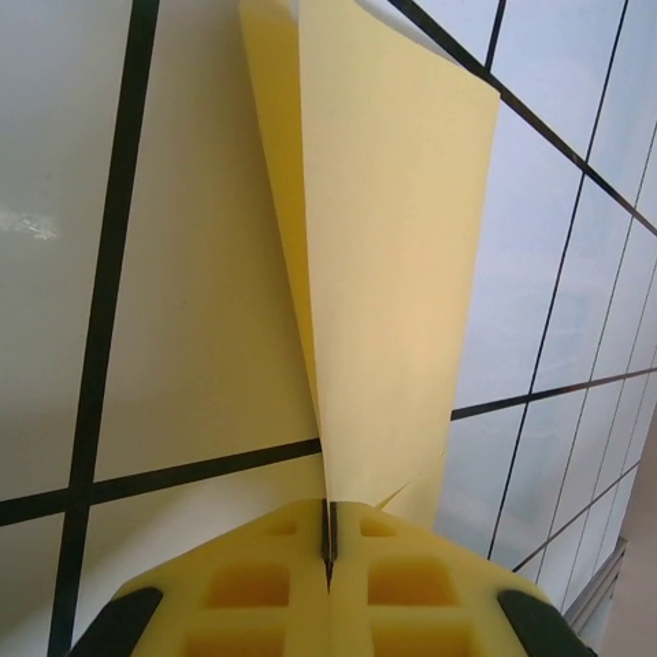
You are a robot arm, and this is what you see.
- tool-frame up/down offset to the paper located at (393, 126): 60 millimetres up.
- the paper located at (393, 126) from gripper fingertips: 85 millimetres.
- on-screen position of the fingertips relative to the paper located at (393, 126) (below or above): Below.
